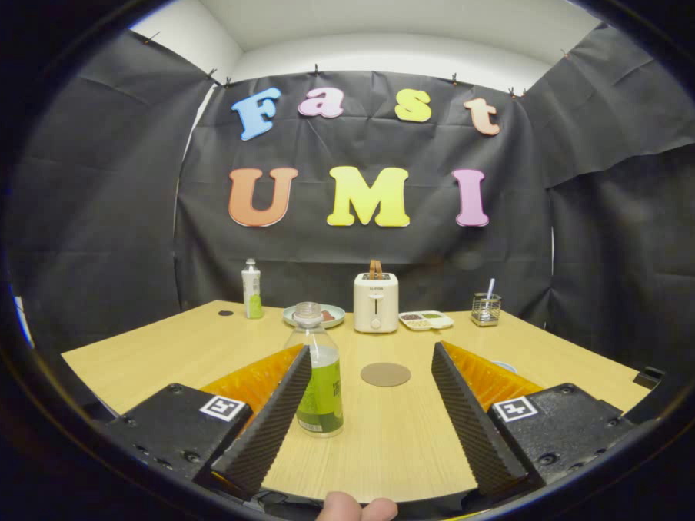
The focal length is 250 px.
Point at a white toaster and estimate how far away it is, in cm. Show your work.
Location: (376, 302)
Endpoints: (354, 302), (397, 302)
Size in pixels = 397 − 354 = 43 px
Physical size ≈ 11.6 cm
Distance = focal length × physical size ÷ size in pixels = 250 × 11.6 ÷ 43 = 67.4 cm
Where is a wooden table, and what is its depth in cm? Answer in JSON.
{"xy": [185, 351], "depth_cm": 35.7}
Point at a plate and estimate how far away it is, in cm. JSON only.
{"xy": [334, 312], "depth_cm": 78.8}
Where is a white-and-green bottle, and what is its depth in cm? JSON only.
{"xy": [251, 290], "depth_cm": 67.5}
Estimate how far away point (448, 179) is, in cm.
98.1
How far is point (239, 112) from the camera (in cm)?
91.0
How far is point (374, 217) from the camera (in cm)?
96.3
